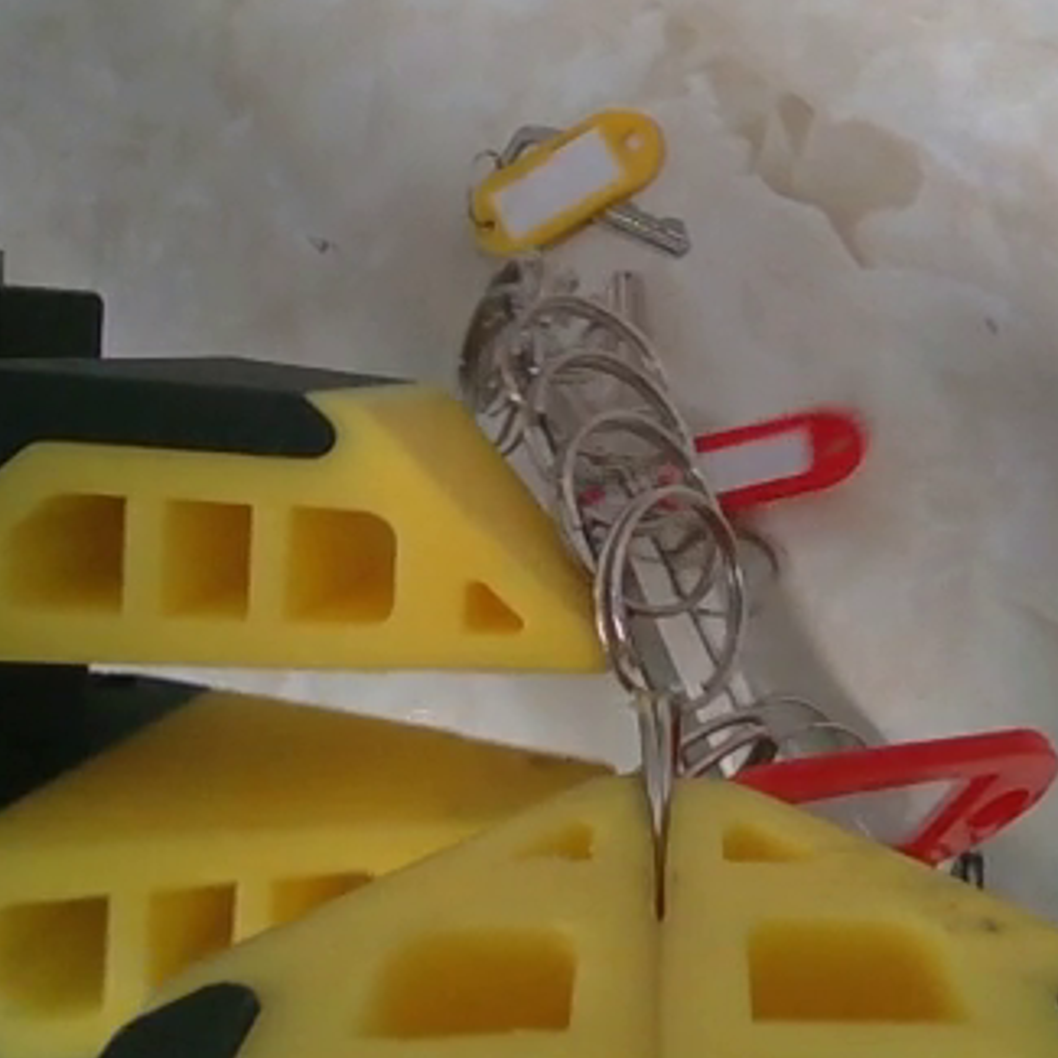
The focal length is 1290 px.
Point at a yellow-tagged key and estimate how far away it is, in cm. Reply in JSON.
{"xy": [603, 161], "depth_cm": 29.9}
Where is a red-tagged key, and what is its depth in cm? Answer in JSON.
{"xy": [799, 454], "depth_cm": 26.2}
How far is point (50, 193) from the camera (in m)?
0.345
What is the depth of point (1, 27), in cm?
36.7
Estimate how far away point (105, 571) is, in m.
0.117
